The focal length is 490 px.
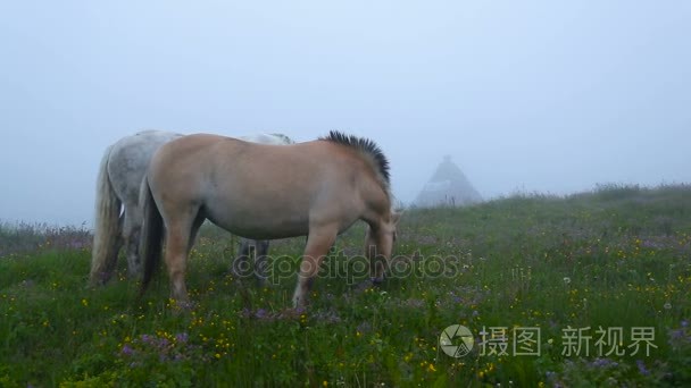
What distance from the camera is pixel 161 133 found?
7.18 metres

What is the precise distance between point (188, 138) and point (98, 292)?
6.39 ft

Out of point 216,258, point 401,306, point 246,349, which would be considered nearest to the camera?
point 246,349

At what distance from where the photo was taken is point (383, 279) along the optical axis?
239 inches

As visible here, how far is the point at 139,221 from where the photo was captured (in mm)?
6539

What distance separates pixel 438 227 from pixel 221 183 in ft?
20.6

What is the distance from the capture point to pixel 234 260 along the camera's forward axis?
6.86 metres

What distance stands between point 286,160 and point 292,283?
1715mm

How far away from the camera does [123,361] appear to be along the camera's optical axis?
11.8 feet

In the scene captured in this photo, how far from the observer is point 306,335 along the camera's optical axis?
3965 mm

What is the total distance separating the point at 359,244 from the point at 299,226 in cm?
351

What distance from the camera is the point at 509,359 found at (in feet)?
11.8

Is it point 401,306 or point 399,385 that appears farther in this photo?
point 401,306

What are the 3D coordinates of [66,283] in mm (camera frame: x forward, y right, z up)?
(5922, -3365, -1076)

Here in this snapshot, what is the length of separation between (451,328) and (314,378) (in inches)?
51.2

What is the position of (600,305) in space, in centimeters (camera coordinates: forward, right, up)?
(444, 231, -101)

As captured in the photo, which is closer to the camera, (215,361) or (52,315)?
(215,361)

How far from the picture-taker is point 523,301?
16.1 feet

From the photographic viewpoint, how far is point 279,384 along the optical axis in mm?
3471

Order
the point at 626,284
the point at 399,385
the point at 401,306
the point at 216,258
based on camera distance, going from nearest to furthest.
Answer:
the point at 399,385 → the point at 401,306 → the point at 626,284 → the point at 216,258

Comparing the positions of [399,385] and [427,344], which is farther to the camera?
[427,344]

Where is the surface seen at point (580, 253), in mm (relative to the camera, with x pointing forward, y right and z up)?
(7090, 3388, -861)

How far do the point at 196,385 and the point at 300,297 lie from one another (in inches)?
71.6
